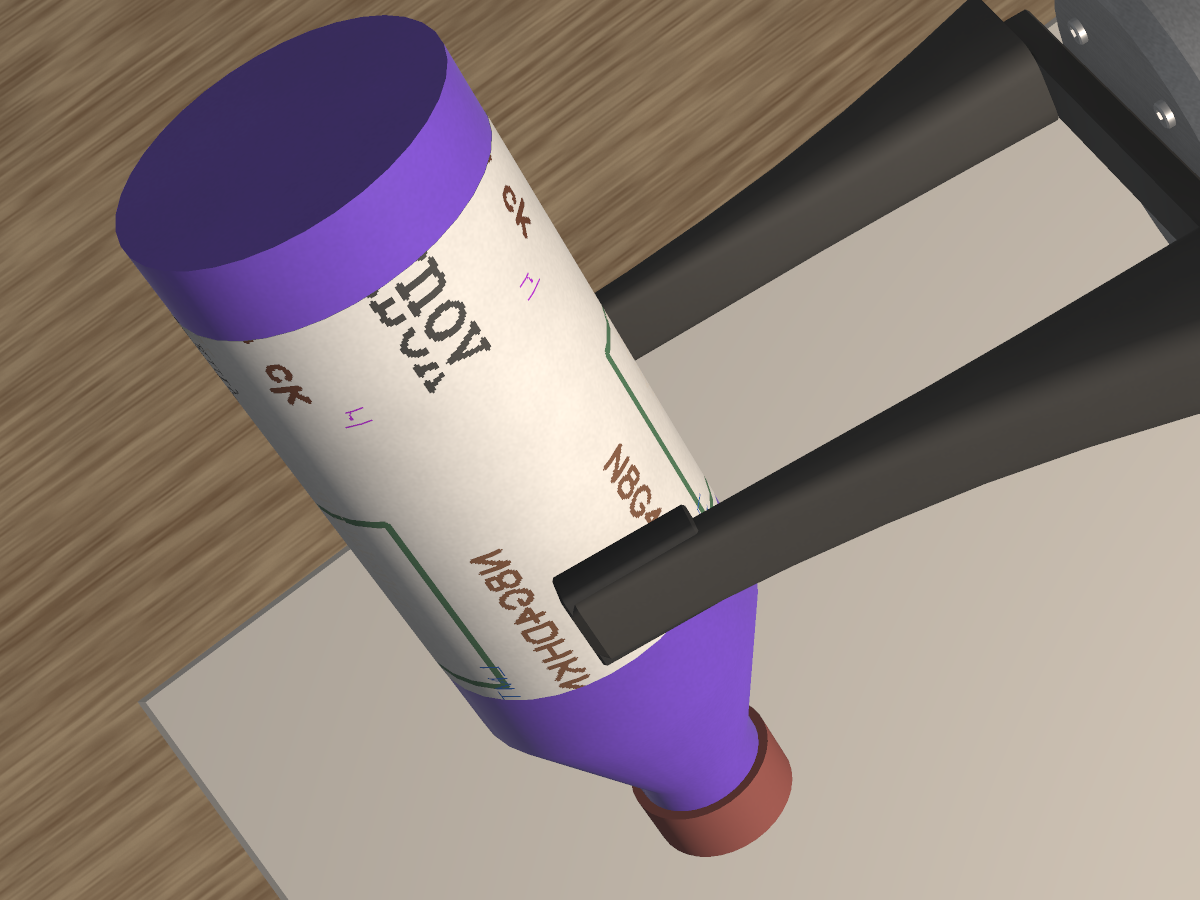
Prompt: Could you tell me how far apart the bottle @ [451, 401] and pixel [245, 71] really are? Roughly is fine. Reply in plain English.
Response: The actual distance between the bottle @ [451, 401] and pixel [245, 71] is close to 7 cm.

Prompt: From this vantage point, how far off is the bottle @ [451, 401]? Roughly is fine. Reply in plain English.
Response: Along the camera's viewing axis, the bottle @ [451, 401] is 36 cm out.

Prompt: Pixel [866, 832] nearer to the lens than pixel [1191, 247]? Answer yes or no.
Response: No

